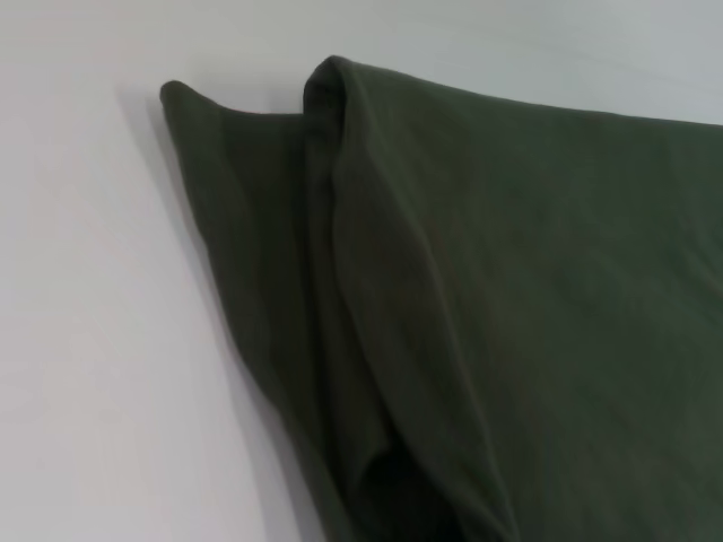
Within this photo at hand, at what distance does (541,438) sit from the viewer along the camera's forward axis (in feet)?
0.774

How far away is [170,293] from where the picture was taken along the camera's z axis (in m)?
0.212

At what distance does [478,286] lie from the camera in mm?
268

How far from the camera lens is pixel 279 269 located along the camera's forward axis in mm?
236

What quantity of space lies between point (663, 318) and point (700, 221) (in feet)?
0.335

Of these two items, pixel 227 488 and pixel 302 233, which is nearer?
pixel 227 488

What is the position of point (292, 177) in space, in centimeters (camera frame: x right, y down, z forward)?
(-2.3, -3.7, 26.2)

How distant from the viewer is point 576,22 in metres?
0.475

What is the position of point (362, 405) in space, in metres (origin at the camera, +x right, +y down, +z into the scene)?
(0.003, 0.040, 0.213)

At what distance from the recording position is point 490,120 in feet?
1.125

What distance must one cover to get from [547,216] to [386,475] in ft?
0.522

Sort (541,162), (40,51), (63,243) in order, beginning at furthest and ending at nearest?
(541,162) > (40,51) > (63,243)

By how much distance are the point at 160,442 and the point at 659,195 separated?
12.00 inches

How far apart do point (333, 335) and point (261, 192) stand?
0.063 m

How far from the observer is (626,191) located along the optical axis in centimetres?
36.6

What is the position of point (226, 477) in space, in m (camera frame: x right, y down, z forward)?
(-0.034, 0.055, 0.188)

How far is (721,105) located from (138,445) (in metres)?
0.492

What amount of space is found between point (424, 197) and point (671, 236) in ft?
0.520

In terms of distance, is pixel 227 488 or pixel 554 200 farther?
pixel 554 200

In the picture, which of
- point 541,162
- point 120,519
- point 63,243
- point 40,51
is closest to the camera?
point 120,519

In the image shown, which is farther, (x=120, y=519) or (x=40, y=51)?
(x=40, y=51)

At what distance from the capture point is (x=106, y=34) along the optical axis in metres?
0.263

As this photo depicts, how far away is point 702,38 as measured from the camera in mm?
575
